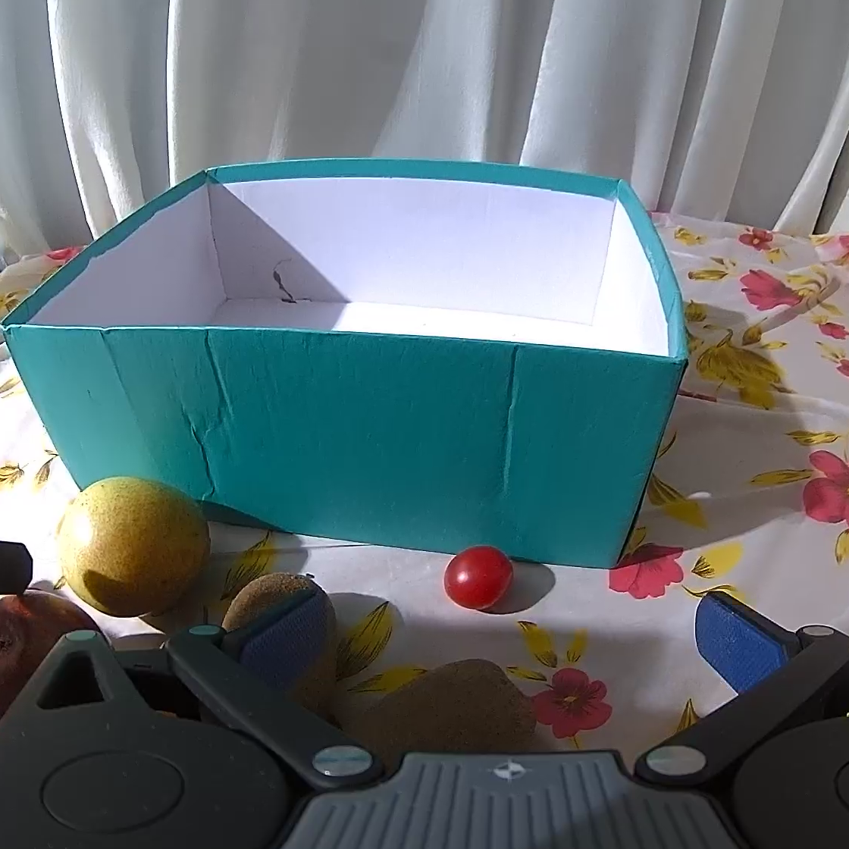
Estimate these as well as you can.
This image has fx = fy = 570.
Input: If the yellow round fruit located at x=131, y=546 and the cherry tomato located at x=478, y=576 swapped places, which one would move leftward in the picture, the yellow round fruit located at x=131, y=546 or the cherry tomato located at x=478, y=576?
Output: The cherry tomato
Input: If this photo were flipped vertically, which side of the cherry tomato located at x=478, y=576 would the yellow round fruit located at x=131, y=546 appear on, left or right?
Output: Left
